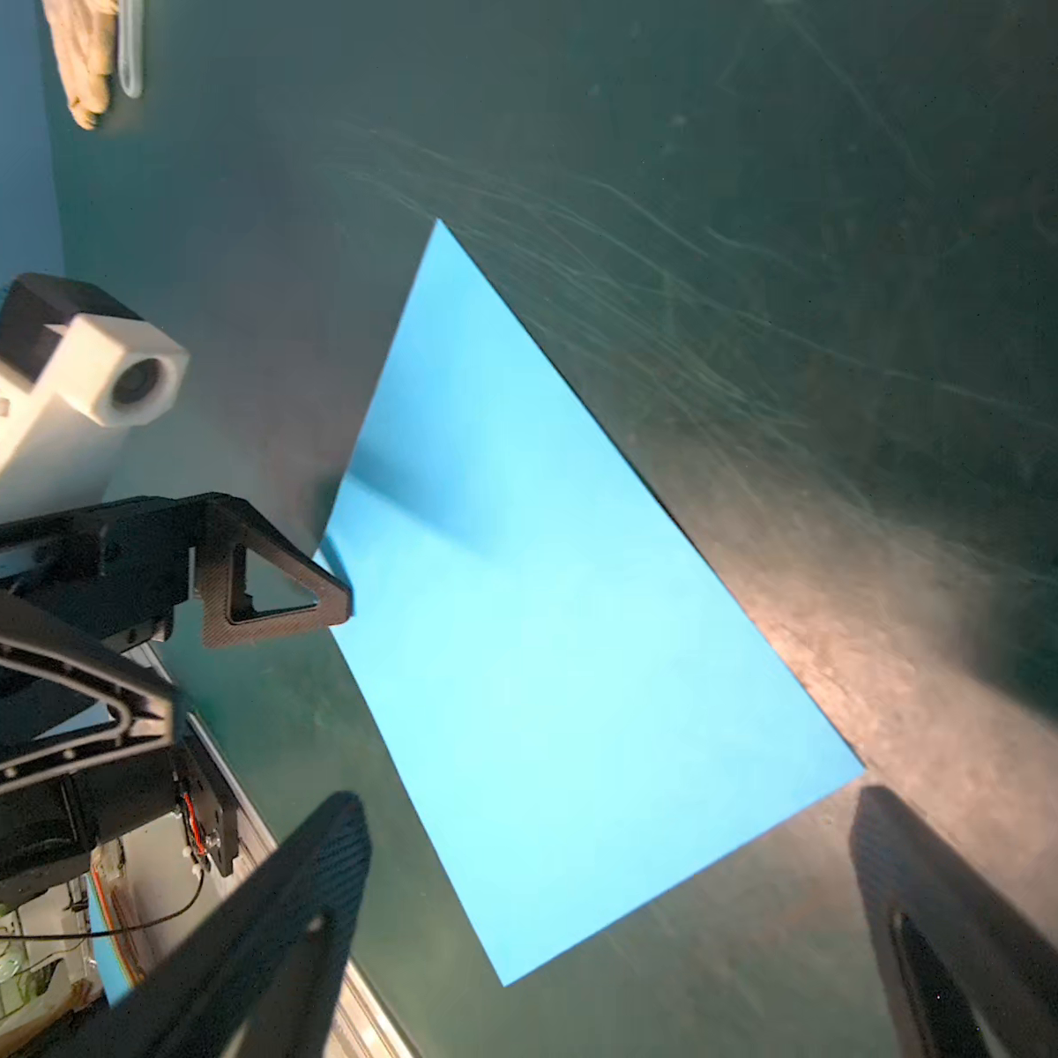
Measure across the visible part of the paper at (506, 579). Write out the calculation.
True size ≈ 19.4 cm
Edges: (382, 371), (684, 878)
Size in pixels = √((684 - 382)² + (878 - 371)²) = 590 px
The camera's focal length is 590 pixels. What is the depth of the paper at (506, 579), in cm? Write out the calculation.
Distance from the camera = focal length · true size / size in pixels = 590 · 19.4 / 590 = 19.4 cm
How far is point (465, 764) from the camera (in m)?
0.23
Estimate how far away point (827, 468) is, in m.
0.13
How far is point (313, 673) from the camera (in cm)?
31.6
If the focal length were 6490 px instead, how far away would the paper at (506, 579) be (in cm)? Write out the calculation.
Distance from the camera = focal length · true size / size in pixels = 6490 · 19.4 / 590 = 213.4 cm
